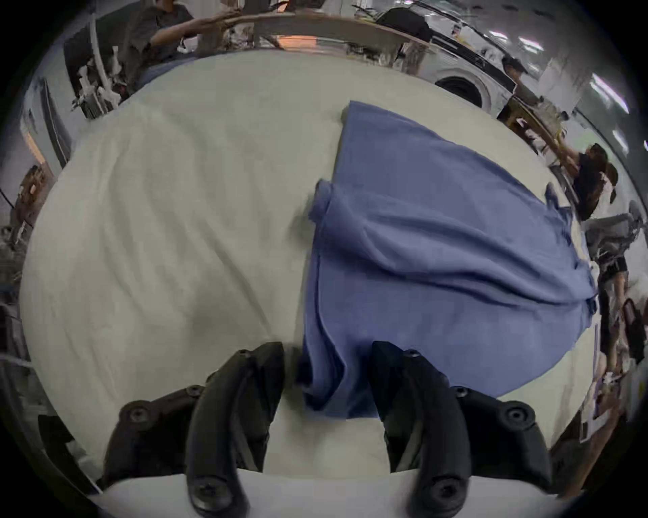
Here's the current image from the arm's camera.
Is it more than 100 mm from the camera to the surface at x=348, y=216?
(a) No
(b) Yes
b
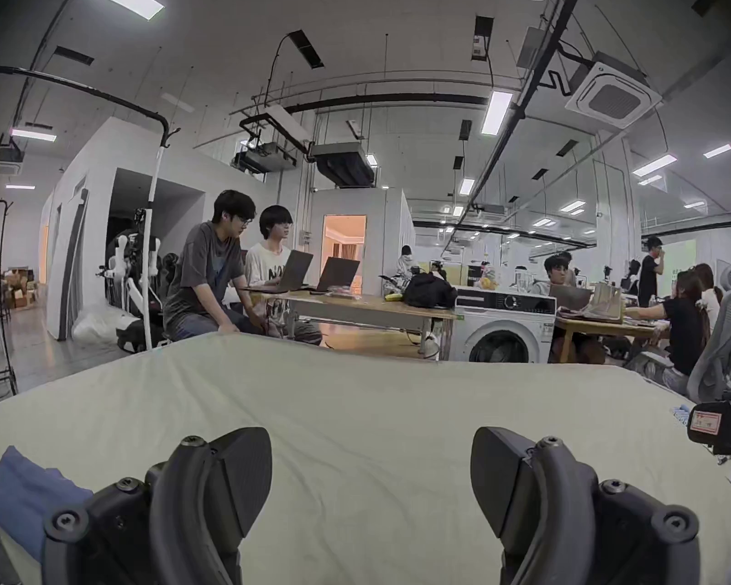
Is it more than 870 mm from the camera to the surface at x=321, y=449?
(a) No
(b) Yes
a
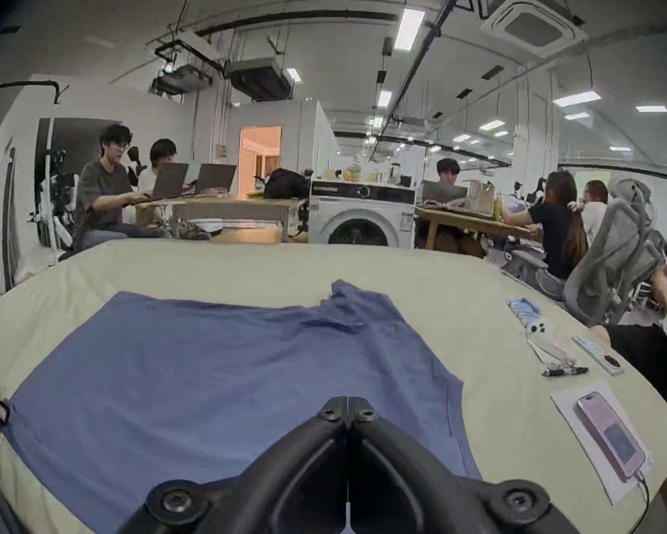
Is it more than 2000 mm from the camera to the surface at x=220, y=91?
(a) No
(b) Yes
b
